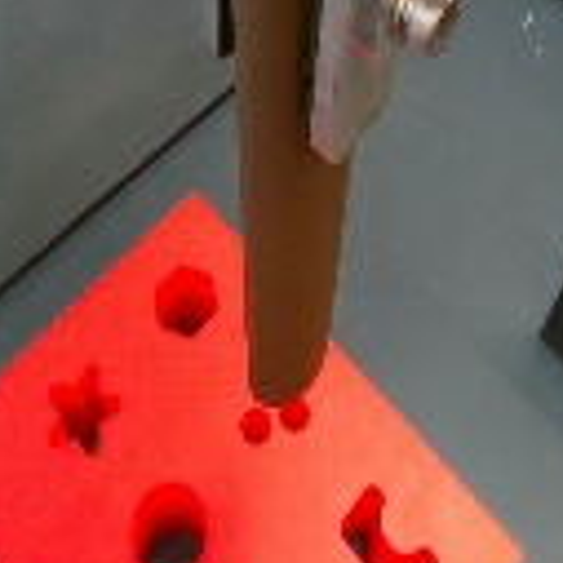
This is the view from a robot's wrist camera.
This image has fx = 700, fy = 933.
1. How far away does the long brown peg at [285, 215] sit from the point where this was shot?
Approximately 164 mm
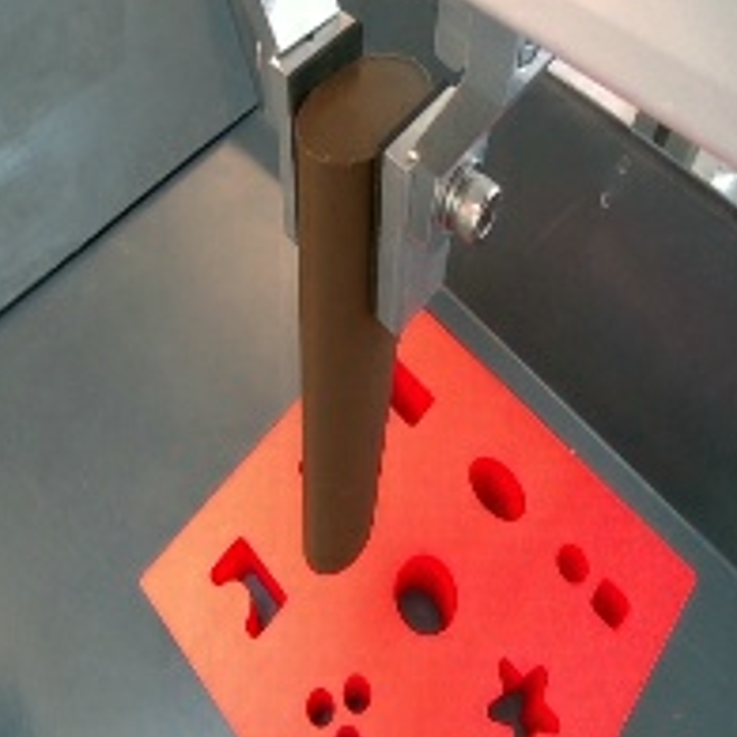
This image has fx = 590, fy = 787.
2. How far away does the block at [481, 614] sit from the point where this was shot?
Approximately 337 mm
